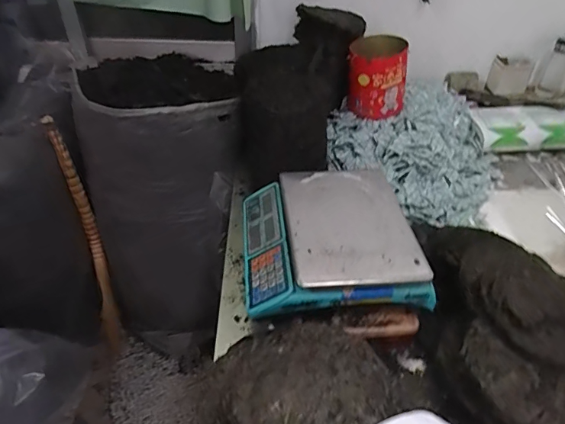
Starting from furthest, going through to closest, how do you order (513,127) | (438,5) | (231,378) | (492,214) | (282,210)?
(438,5), (513,127), (492,214), (282,210), (231,378)

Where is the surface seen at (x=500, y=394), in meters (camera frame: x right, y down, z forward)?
(0.311, 0.261, 0.614)

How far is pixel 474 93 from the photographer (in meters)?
1.482

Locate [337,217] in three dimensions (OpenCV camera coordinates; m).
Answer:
(0.103, 0.011, 0.801)

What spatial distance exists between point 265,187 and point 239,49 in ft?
2.237

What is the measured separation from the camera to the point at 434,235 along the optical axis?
91.9 cm

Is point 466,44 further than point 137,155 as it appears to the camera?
Yes

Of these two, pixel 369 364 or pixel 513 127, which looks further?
pixel 513 127

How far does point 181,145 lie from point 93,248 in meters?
0.546

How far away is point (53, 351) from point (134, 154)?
0.568 metres

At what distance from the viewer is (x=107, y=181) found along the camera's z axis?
124.3cm

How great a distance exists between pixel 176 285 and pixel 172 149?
0.511m

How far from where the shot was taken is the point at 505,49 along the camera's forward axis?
146.5 centimetres

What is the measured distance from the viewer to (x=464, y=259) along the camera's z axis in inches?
31.32

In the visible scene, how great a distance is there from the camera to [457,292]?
0.784 metres

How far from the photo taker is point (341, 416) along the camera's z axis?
528 millimetres

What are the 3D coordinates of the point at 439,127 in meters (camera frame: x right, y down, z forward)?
(0.436, -0.234, 1.195)

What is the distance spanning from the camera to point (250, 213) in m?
0.913

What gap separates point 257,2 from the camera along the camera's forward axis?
4.240 ft

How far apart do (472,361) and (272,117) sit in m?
0.637

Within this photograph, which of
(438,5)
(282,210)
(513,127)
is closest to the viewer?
(282,210)

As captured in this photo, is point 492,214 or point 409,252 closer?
point 409,252

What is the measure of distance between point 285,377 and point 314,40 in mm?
916
